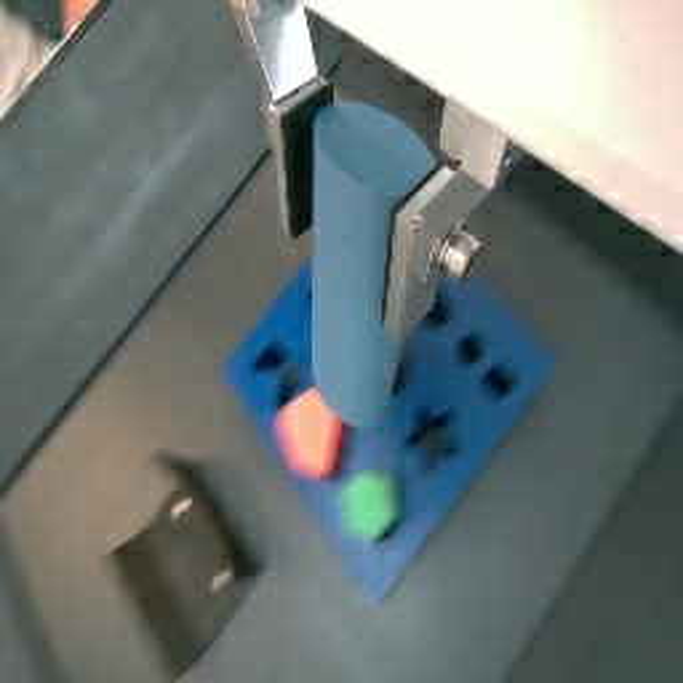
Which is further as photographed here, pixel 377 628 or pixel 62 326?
pixel 62 326

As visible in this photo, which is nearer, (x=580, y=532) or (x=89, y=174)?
(x=580, y=532)

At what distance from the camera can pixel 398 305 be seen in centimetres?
12.7

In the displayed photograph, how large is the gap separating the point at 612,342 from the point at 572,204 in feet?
0.36

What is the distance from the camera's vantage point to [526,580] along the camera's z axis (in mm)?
376

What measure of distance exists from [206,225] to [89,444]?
24.9 centimetres

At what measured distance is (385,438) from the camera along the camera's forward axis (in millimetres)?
385

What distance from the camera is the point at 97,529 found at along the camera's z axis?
0.48 metres

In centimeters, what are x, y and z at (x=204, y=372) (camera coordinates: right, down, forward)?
(-15.5, 2.8, 49.6)

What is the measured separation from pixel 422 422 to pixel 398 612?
0.14 metres

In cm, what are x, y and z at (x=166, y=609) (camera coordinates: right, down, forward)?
(-16.9, 20.4, 41.8)

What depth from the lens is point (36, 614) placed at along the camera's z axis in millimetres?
468

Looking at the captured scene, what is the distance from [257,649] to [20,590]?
29.6cm

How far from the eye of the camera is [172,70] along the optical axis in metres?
0.50

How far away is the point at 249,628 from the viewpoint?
1.367 feet

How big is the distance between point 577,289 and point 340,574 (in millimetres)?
326

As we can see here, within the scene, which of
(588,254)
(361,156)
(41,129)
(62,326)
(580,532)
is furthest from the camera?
(62,326)

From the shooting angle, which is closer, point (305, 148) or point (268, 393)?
point (305, 148)

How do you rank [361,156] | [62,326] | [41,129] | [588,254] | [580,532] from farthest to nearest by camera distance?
[62,326]
[41,129]
[588,254]
[580,532]
[361,156]

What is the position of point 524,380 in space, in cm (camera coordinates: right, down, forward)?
(17.0, 2.6, 37.1)

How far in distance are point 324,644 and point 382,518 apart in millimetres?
149

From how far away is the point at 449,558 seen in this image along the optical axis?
0.39 metres

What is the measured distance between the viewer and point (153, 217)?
0.52 meters
